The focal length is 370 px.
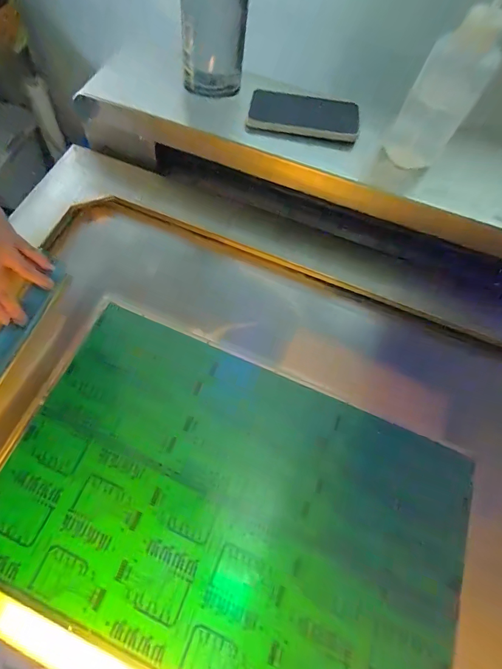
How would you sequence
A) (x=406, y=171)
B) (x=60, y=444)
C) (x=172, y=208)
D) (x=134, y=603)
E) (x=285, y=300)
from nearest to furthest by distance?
(x=134, y=603) → (x=60, y=444) → (x=406, y=171) → (x=172, y=208) → (x=285, y=300)

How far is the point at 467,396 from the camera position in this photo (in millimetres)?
597

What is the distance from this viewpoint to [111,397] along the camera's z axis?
0.457m

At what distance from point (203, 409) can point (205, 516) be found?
11.9 cm

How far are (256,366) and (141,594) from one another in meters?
0.277

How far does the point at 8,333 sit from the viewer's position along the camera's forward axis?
450 millimetres

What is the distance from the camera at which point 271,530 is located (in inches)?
16.87

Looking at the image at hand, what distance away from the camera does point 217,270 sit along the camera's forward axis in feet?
2.196

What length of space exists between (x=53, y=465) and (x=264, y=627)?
11.00 inches

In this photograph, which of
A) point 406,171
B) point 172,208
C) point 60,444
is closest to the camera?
point 60,444

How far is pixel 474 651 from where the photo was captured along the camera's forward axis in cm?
46.0

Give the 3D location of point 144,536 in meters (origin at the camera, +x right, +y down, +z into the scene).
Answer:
(-0.118, 0.218, 0.405)

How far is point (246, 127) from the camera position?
20.18 inches

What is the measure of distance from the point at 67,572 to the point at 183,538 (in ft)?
0.405

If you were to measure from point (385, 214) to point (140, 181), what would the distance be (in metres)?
0.381

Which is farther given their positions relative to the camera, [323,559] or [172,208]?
[172,208]

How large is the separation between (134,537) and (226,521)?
0.331 feet

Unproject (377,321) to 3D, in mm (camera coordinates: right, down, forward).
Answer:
(203, -24, 633)

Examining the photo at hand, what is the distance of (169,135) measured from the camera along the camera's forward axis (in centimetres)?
52.5

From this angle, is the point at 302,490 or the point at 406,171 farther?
the point at 406,171

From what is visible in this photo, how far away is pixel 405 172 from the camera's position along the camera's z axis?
517mm

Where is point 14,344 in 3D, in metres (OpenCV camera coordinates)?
(-0.309, 0.013, 0.453)

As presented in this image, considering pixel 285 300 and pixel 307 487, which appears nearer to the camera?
pixel 307 487
